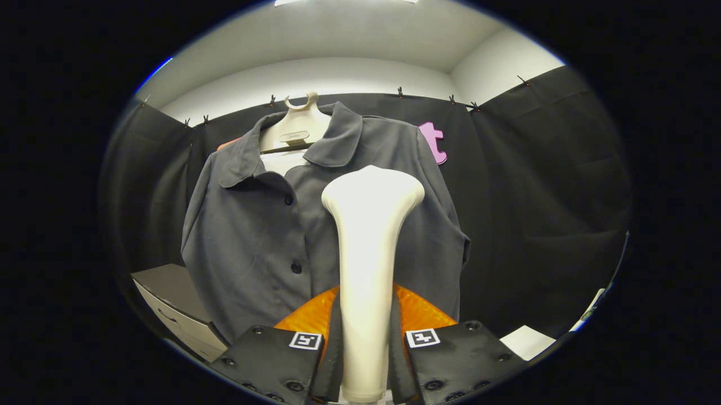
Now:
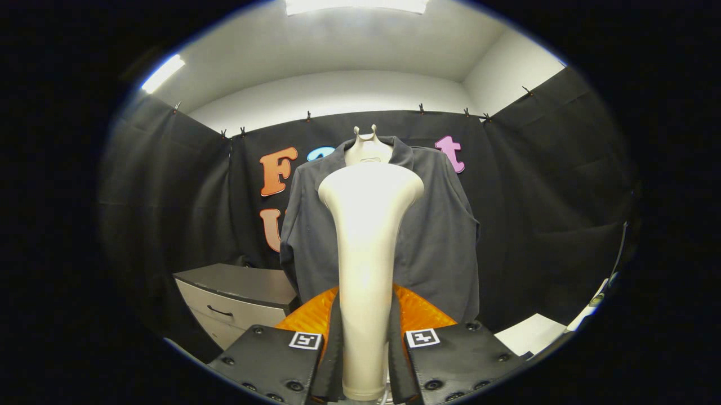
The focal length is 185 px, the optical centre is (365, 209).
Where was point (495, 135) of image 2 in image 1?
[483, 126]
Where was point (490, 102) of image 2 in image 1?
[479, 93]
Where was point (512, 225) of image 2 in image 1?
[499, 228]
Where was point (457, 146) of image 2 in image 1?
[439, 134]
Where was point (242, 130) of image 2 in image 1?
[205, 118]
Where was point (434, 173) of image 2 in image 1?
[396, 153]
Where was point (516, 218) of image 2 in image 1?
[504, 220]
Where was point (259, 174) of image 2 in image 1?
hidden
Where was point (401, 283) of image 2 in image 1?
hidden
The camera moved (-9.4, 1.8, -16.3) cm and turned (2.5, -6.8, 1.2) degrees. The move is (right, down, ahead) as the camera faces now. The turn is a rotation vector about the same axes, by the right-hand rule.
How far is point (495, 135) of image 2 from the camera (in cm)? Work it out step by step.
Same point in image 1: (483, 126)
Lens distortion: too large to triangulate
Depth ≈ 97.5 cm
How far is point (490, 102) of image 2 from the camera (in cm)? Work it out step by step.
Same point in image 1: (479, 93)
Lens distortion: too large to triangulate
Depth ≈ 112.8 cm
